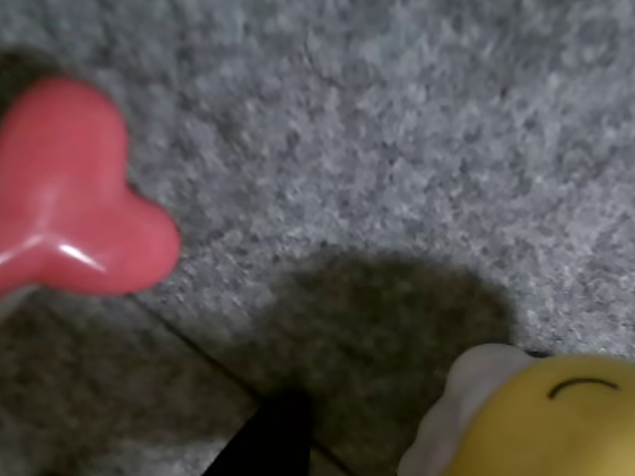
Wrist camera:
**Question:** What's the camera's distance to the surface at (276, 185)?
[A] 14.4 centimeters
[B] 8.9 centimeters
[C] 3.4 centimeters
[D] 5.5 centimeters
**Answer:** [B]

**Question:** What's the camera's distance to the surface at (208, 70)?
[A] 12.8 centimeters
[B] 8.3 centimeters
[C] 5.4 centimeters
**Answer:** [B]

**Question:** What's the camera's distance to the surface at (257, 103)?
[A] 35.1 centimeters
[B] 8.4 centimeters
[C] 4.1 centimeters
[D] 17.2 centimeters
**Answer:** [B]

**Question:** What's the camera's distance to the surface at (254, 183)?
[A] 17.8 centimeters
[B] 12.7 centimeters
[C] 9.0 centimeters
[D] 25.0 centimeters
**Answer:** [C]

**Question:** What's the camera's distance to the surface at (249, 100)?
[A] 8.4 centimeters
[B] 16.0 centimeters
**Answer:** [A]

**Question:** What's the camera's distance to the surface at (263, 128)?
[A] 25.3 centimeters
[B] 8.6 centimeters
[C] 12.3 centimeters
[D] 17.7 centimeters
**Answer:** [B]

